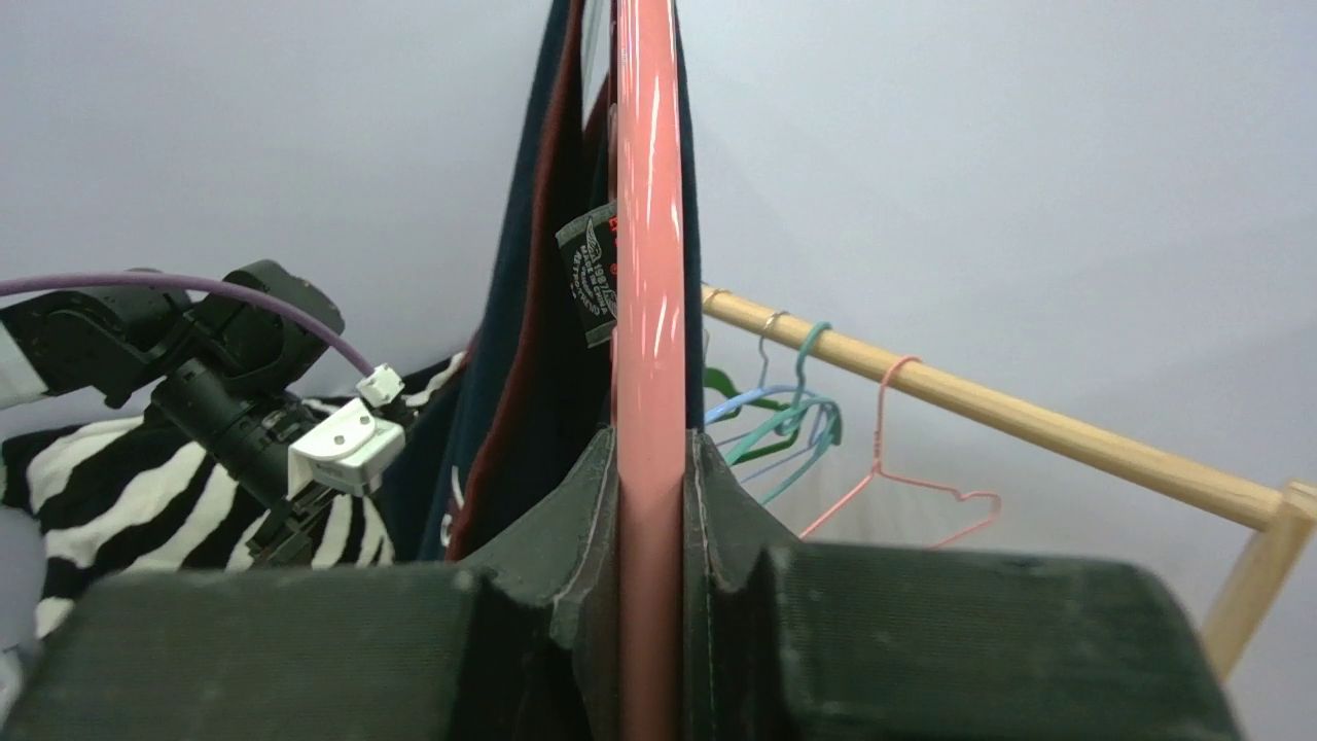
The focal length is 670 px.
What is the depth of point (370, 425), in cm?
38.2
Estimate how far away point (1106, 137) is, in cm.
65.8
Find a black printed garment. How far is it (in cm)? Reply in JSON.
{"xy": [135, 502], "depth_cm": 71.4}
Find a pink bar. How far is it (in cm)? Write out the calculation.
Location: (646, 341)
Edge pixels: (615, 370), (684, 370)
Size in pixels = 684 − 615 = 69 px
Physical size ≈ 1.3 cm
Distance from the camera = focal length × physical size ÷ size in pixels = 670 × 1.3 ÷ 69 = 12.6 cm
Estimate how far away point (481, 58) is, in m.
0.953
